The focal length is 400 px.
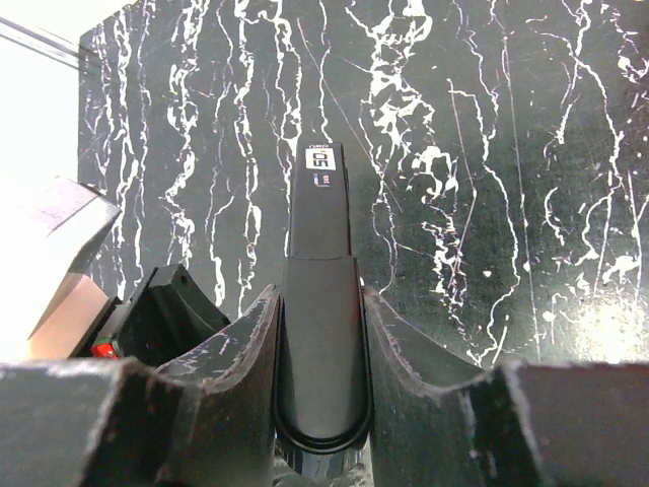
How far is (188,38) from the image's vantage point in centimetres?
48.1

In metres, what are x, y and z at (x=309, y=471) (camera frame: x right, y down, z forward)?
(-0.005, 0.062, 0.109)

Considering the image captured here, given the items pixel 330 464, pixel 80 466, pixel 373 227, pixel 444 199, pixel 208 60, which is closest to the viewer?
pixel 80 466

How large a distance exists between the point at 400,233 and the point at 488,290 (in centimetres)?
8.1

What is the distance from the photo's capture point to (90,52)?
0.593 metres

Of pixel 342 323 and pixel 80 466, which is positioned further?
pixel 342 323

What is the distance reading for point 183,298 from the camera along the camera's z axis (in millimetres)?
189

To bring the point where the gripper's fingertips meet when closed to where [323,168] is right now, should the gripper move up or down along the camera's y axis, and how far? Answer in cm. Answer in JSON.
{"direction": "up", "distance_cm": 5.3}

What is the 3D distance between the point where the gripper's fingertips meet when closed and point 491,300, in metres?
0.185

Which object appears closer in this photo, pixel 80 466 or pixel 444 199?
pixel 80 466

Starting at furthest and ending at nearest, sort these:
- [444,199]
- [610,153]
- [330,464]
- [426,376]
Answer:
[444,199] → [610,153] → [330,464] → [426,376]

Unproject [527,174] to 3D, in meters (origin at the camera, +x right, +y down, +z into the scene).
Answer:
(0.142, -0.053, 0.281)

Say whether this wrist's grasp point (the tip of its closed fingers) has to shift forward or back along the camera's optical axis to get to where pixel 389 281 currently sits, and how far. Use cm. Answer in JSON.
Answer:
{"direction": "forward", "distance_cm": 18.0}

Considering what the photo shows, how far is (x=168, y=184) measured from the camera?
48.1 cm

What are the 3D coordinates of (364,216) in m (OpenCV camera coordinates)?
(0.031, -0.027, 0.344)

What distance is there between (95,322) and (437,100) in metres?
0.283

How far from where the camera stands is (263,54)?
0.417m

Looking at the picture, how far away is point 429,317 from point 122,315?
0.221 metres

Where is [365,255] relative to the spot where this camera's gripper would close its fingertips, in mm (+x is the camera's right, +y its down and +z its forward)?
(33, -13, 192)

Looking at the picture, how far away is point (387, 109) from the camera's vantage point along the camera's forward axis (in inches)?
13.37

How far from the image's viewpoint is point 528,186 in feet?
0.920

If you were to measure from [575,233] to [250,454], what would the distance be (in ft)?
0.853

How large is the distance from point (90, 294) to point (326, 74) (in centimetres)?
29.5

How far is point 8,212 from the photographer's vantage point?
0.380ft

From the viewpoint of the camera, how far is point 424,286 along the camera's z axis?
12.36 inches

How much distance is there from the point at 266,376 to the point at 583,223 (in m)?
0.248

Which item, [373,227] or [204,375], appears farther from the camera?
[373,227]
